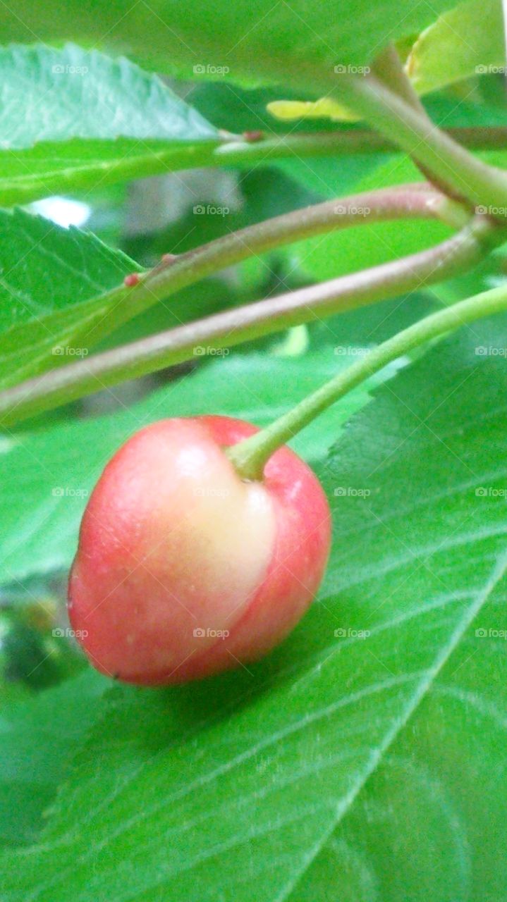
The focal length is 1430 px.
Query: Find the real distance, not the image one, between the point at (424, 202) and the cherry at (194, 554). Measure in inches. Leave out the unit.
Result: 1.4
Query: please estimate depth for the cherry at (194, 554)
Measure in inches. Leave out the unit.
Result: 3.8
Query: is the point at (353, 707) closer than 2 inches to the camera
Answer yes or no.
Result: No
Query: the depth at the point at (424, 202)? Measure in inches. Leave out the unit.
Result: 4.4
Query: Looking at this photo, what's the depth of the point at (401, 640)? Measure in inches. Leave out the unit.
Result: 3.9
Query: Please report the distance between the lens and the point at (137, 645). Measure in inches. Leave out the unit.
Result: 3.9
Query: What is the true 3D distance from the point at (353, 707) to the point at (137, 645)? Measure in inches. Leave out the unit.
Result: 0.6
